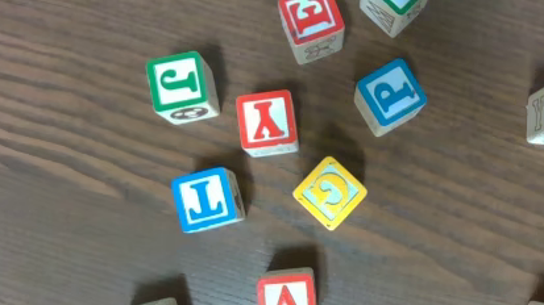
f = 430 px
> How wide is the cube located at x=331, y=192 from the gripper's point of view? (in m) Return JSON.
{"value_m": 0.030}
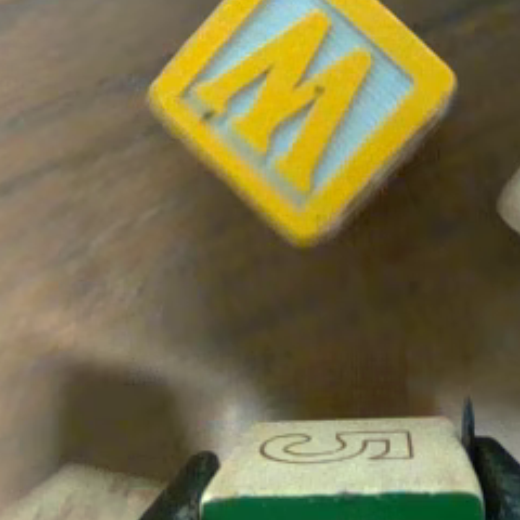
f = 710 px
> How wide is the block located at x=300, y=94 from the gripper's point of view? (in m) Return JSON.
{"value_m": 0.031}
